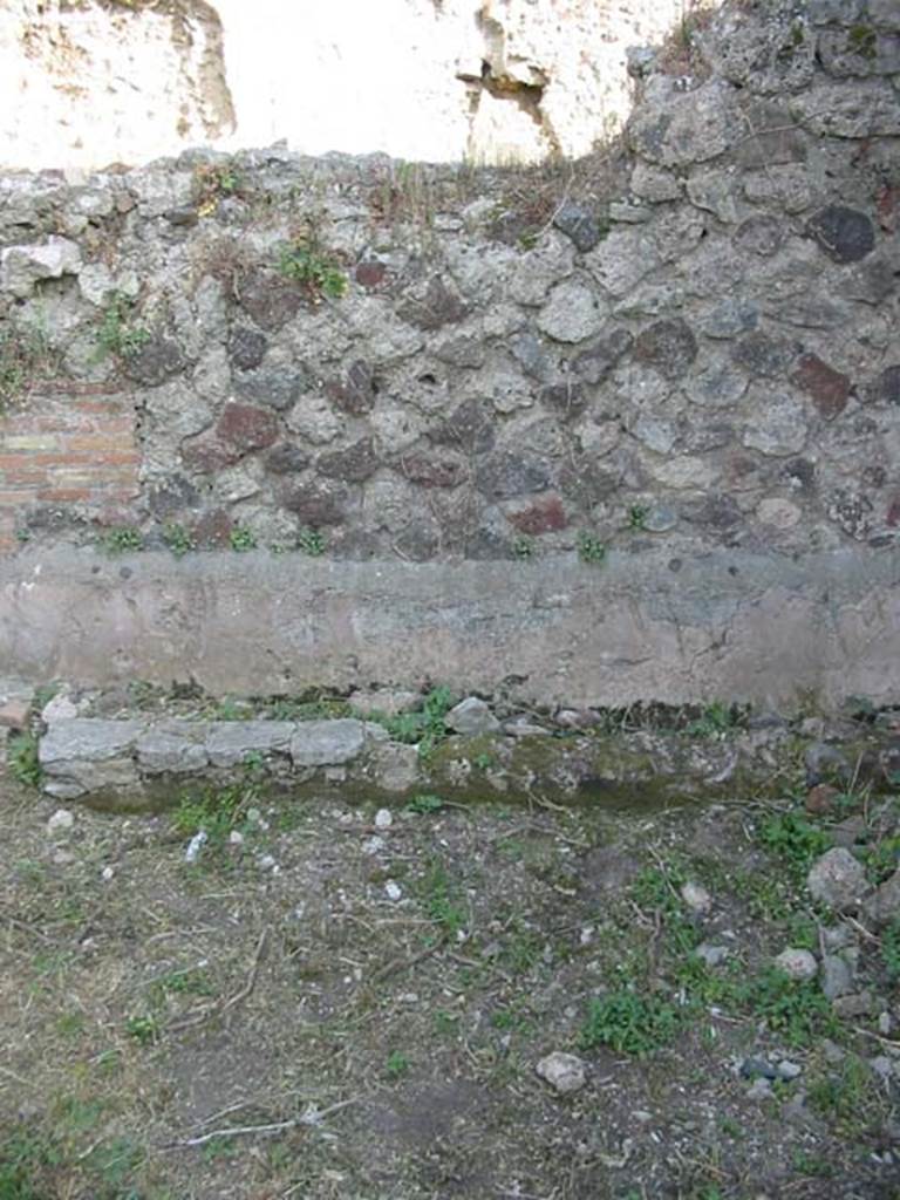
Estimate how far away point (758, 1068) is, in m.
2.64
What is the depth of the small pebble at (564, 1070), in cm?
260.9
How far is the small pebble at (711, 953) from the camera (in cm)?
297.1
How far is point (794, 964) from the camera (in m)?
2.90
